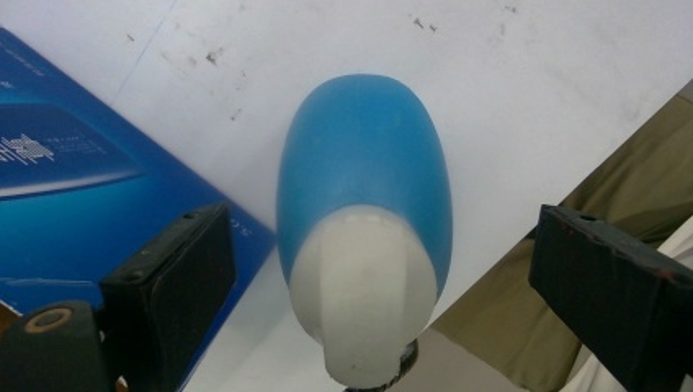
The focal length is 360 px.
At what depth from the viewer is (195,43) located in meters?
0.236

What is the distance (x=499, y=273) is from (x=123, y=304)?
39.5 centimetres

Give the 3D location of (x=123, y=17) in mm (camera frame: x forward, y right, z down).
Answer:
(235, -149, -120)

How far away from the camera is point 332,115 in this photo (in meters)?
0.093

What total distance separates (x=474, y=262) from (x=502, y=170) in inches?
2.76

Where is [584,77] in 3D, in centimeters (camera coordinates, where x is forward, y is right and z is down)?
(23.0, 15.5, -7.8)

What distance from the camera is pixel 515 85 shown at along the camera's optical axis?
0.233m

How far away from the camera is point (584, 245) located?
0.253 feet

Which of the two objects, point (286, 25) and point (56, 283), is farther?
point (286, 25)

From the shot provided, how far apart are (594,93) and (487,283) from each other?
225mm

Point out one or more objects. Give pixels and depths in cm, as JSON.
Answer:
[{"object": "blue box", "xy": [74, 188], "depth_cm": 16.6}, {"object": "blue spray bottle", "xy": [363, 175], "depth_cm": 8.4}]

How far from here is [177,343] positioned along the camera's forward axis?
7.0cm

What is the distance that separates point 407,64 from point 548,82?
0.306 feet

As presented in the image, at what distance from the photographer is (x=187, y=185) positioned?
237mm

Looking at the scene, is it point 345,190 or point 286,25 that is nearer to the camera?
point 345,190

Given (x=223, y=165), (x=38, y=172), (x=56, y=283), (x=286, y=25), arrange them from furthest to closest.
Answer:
(x=223, y=165) > (x=286, y=25) > (x=38, y=172) > (x=56, y=283)

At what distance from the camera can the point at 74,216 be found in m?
0.154

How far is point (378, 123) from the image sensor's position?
0.090 meters
